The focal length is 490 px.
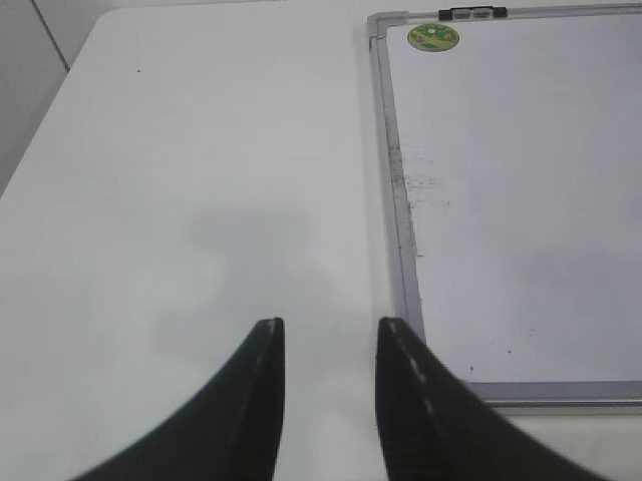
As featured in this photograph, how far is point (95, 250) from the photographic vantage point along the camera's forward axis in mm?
401

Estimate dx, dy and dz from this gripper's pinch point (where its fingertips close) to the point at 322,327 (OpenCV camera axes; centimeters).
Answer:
(-0.2, 3.7, 22.5)

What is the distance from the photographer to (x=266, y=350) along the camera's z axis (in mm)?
98

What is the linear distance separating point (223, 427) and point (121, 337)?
0.309 metres

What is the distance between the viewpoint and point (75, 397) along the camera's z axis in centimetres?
32.5

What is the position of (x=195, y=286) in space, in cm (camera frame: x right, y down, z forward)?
(-9.5, 4.7, 37.3)

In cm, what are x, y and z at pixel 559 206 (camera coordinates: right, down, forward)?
(19.0, -1.4, 39.7)

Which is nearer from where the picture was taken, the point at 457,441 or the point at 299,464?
the point at 457,441

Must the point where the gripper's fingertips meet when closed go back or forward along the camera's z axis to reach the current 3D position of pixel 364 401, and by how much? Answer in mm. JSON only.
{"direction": "forward", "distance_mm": 191}

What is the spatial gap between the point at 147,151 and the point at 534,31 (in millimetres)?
434

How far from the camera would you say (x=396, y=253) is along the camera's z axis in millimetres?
380

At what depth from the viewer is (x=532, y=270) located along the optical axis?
362 mm

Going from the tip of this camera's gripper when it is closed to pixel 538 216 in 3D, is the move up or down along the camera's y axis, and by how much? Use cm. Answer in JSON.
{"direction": "up", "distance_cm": 4.1}

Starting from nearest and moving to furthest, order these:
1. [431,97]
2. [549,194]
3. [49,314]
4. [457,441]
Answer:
[457,441] < [49,314] < [549,194] < [431,97]

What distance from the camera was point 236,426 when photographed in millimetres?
73

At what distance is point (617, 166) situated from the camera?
420 mm

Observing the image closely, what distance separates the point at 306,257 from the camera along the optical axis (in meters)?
0.383

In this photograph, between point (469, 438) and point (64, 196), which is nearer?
point (469, 438)

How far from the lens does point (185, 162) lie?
460mm

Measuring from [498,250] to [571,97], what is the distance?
20.5 centimetres

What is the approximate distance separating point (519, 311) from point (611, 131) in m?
0.215

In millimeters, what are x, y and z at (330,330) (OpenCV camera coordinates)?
(7, 74, 343)

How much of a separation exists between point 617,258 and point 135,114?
0.453 metres

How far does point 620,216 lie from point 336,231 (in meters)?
0.220

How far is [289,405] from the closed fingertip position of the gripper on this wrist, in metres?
0.210

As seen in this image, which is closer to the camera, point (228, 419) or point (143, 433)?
point (228, 419)

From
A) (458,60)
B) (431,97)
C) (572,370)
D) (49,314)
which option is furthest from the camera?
(458,60)
